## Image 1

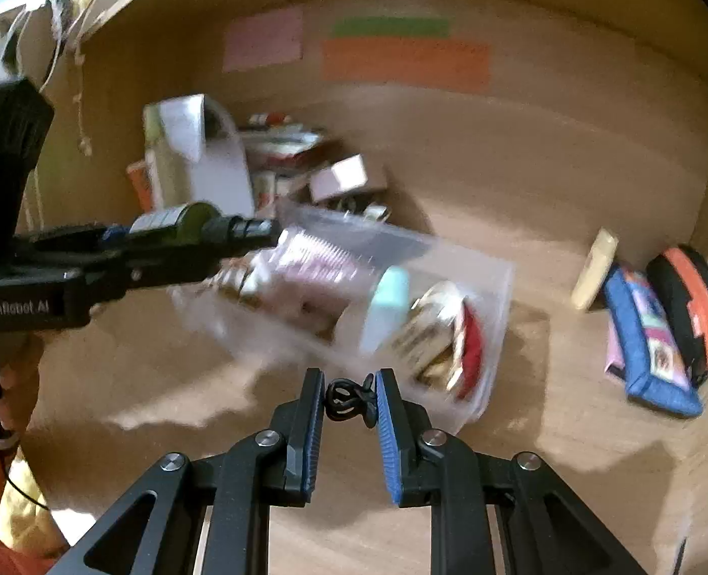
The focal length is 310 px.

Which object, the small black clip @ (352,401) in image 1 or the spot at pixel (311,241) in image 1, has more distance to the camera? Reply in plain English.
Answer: Between the spot at pixel (311,241) in image 1 and the small black clip @ (352,401) in image 1, the one that lies farther from the camera is the spot at pixel (311,241) in image 1.
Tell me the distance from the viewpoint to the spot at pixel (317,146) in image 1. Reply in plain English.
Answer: The camera sees the spot at pixel (317,146) in image 1 at a depth of 342 mm.
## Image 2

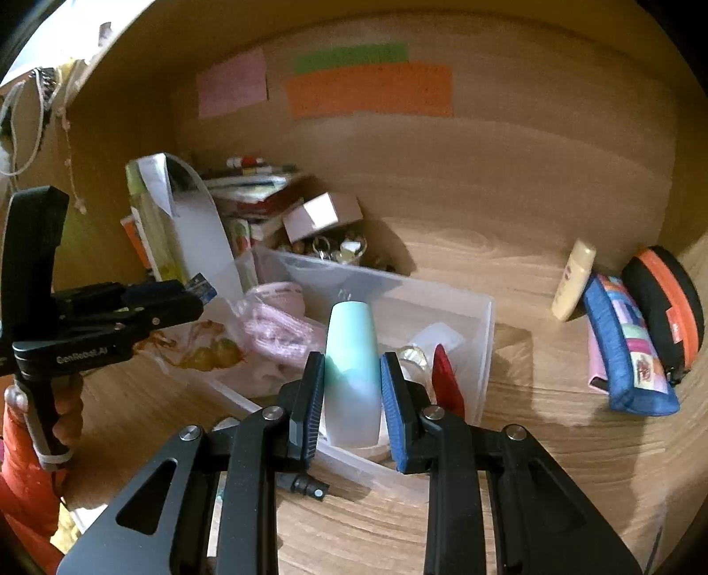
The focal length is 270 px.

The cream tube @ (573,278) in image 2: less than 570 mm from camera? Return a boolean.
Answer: True
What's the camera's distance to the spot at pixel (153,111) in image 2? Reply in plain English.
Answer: The depth of the spot at pixel (153,111) in image 2 is 310 mm.
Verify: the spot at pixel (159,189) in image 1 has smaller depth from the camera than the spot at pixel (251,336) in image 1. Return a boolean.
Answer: False
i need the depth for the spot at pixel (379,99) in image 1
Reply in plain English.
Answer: Along the camera's viewing axis, the spot at pixel (379,99) in image 1 is 335 mm out.
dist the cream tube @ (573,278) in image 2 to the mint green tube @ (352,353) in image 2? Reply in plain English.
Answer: The real-world distance between the cream tube @ (573,278) in image 2 and the mint green tube @ (352,353) in image 2 is approximately 283 mm.
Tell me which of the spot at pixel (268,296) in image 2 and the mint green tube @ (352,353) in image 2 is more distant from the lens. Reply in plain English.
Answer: For the spot at pixel (268,296) in image 2 versus the mint green tube @ (352,353) in image 2, the deeper object is the spot at pixel (268,296) in image 2.
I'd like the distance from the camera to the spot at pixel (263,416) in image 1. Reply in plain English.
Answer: The spot at pixel (263,416) in image 1 lies at roughly 211 mm from the camera.
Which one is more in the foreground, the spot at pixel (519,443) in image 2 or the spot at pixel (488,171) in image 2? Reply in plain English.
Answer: Out of the spot at pixel (519,443) in image 2 and the spot at pixel (488,171) in image 2, closest to the camera is the spot at pixel (519,443) in image 2.
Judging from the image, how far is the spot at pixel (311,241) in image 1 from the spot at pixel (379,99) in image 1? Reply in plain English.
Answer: Straight-line distance, the spot at pixel (311,241) in image 1 to the spot at pixel (379,99) in image 1: 248 mm.
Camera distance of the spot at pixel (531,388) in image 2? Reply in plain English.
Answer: The camera is separated from the spot at pixel (531,388) in image 2 by 208 mm.
